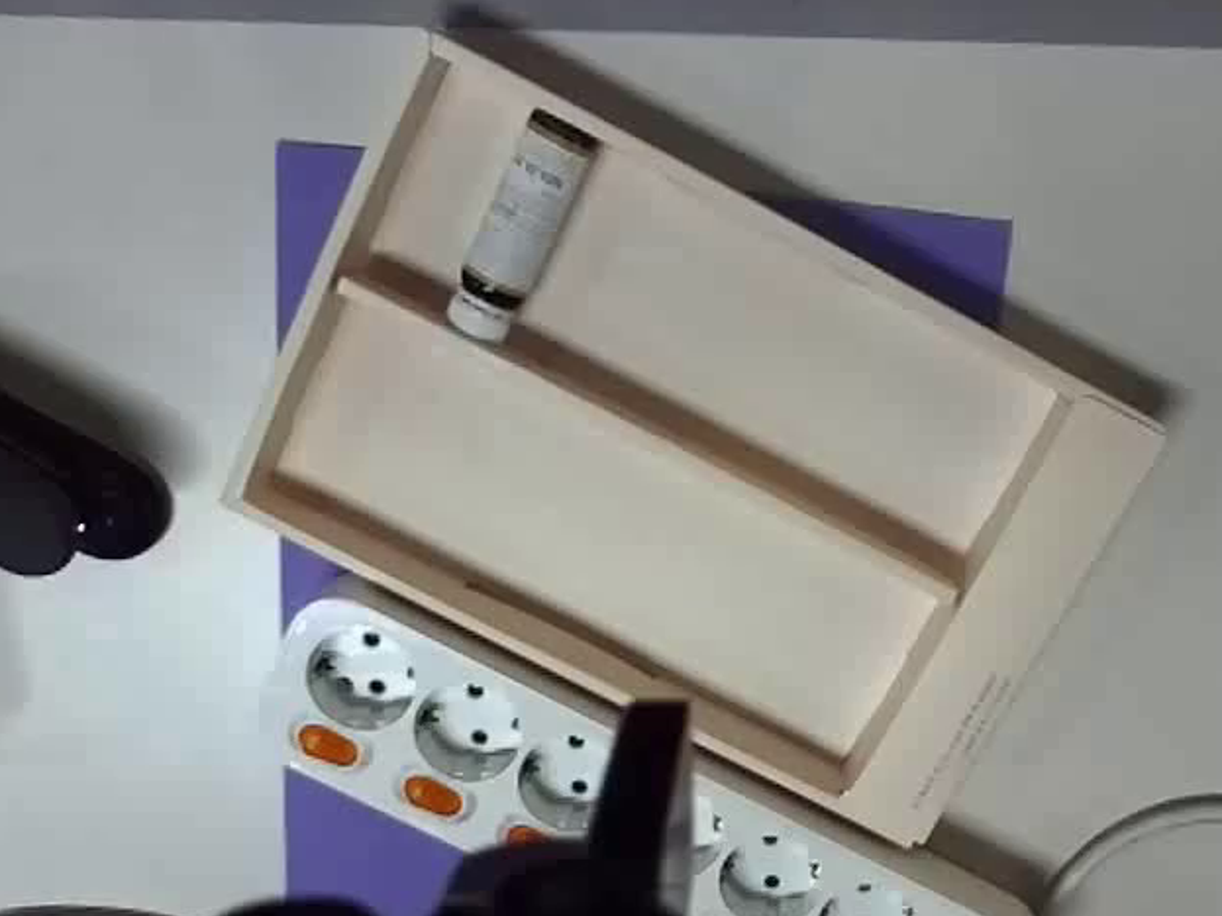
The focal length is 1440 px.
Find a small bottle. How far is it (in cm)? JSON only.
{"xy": [518, 226], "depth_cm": 48.2}
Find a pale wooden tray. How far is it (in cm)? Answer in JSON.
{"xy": [1015, 610], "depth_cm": 52.5}
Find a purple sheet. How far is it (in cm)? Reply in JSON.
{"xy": [379, 858], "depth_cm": 58.3}
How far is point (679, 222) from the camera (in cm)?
49.7
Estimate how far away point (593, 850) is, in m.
0.126
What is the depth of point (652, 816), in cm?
12.9
